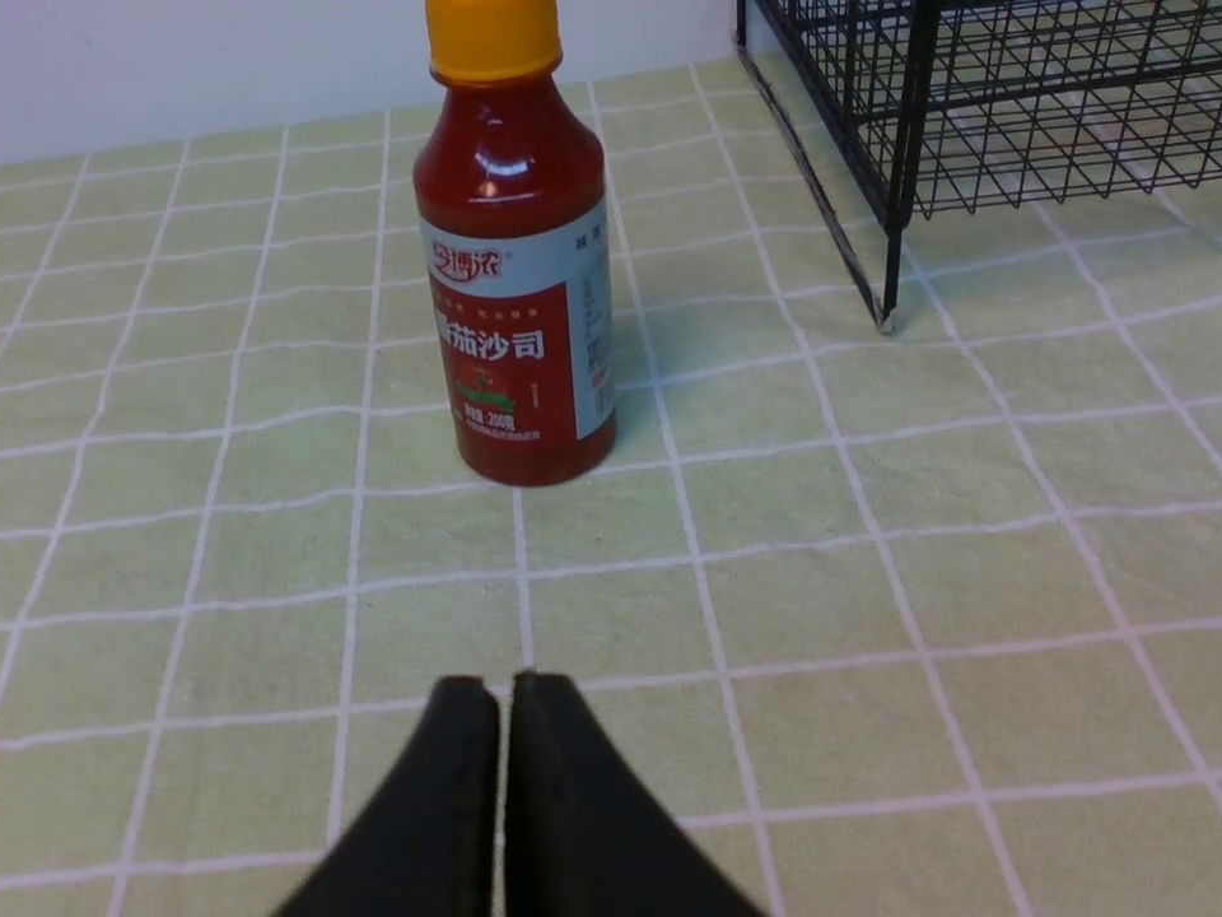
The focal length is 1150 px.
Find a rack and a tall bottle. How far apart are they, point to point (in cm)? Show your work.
Rack: pixel (1160, 125), depth ≈ 45.6 cm
Tall bottle: pixel (508, 163), depth ≈ 28.4 cm
Offset across the image ≈ 26.9 cm
Depth offset = 45.6 − 28.4 = 17.2 cm
Total distance = √(offset across the image² + depth offset²) = √(26.9² + 17.2²) = 31.9 cm
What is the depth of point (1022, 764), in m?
0.26
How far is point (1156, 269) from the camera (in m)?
0.39
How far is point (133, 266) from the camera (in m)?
0.48
